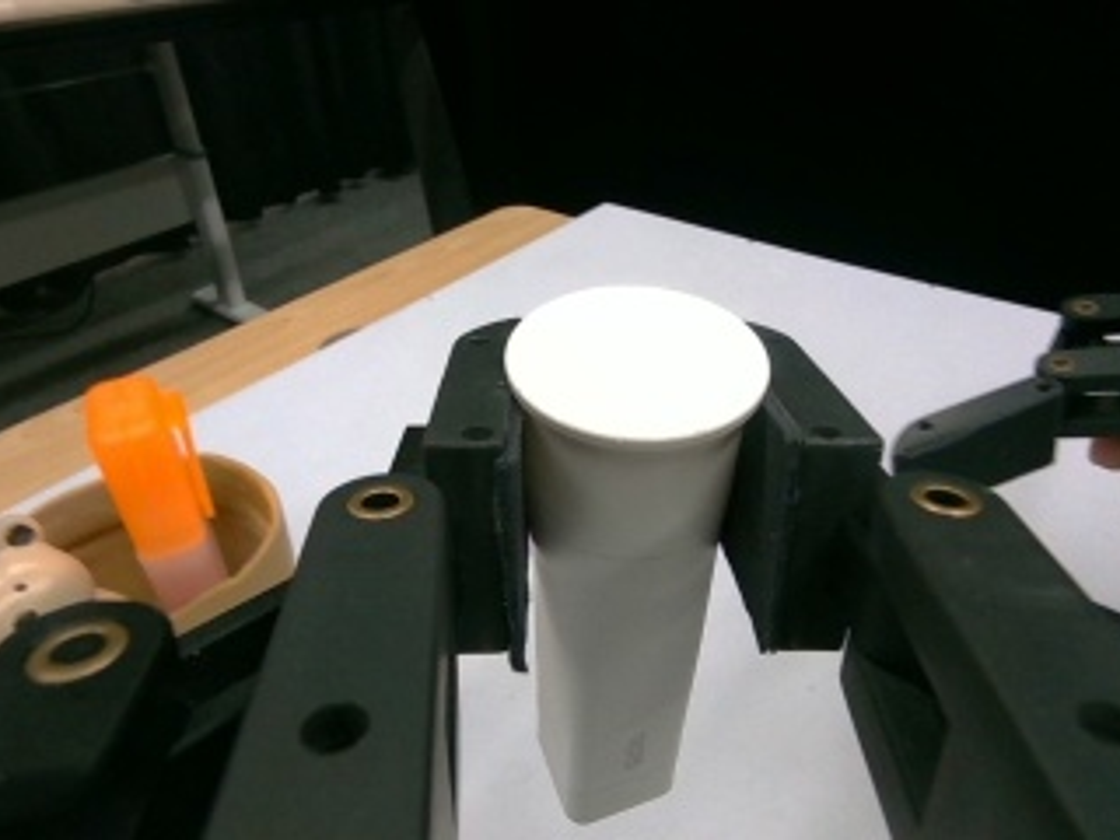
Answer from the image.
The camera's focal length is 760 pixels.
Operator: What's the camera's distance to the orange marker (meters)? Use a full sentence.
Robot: In camera coordinates, the orange marker has a depth of 0.163 meters.
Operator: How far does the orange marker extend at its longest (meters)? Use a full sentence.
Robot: At its longest, the orange marker measures roughly 0.056 meters.
